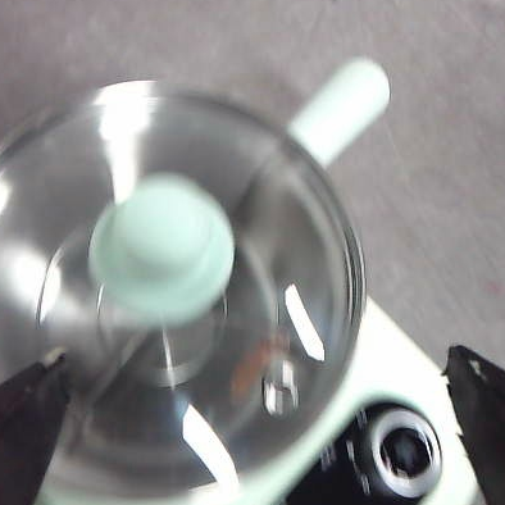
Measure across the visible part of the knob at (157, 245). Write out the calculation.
Real size ≈ 4.8 cm
Endpoints: (114, 202), (214, 303)
Size in pixels = sqrt((214 - 114)^2 + (303 - 202)^2) = 142 px
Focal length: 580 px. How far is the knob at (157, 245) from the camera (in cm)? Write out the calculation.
Distance = focal length * real size / size in pixels = 580 * 4.8 / 142 = 19.6 cm
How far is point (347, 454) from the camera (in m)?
0.285
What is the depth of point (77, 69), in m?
0.420
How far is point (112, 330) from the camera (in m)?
0.270
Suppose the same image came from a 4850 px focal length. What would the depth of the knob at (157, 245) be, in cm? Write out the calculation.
Distance = focal length * real size / size in pixels = 4850 * 4.8 / 142 = 163.9 cm
